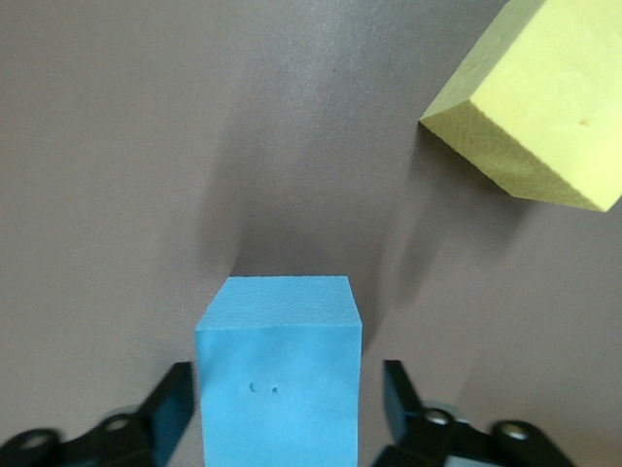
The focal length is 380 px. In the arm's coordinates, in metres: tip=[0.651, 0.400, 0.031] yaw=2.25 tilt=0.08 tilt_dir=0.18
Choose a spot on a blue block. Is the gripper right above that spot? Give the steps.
Blue block: at (277, 380)
Where the gripper would land: (288, 372)
Offset right in the picture ≈ -0.001 m
Offset up in the picture ≈ 0.013 m, after correcting for the viewing angle (in raw pixels, the point is below the landing spot)
Picture right, in the arm's axes = (cos(yaw), sin(yaw)) = (cos(2.25), sin(2.25)) = (-0.628, 0.778)
Picture up, in the arm's axes = (-sin(yaw), cos(yaw)) = (-0.778, -0.628)
Move = offset right × picture right + offset up × picture up = -0.001 × (-0.628, 0.778) + 0.013 × (-0.778, -0.628) = (-0.009, -0.009) m
New position = tip + move = (0.651, 0.400) + (-0.009, -0.009) = (0.642, 0.391) m
Distance to move = √((-0.009)² + (-0.009)²) = 0.013 m
Lined up (within 0.02 m)? 0.013 < 0.02, so yes
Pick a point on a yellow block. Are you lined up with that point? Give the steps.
Yellow block: at (535, 108)
Where the gripper would land: (288, 372)
Offset right in the picture ≈ 0.083 m
Offset up in the picture ≈ 0.106 m
Picture right, in the arm's axes = (cos(yaw), sin(yaw)) = (cos(2.25), sin(2.25)) = (-0.628, 0.778)
Picture up, in the arm's axes = (-sin(yaw), cos(yaw)) = (-0.778, -0.628)
Move = offset right × picture right + offset up × picture up = 0.083 × (-0.628, 0.778) + 0.106 × (-0.778, -0.628) = (-0.135, -0.002) m
New position = tip + move = (0.651, 0.400) + (-0.135, -0.002) = (0.516, 0.398) m
Distance to move = √((-0.135)² + (-0.002)²) = 0.135 m
Lined up (within 0.02 m)? 0.135 ≥ 0.02, so no
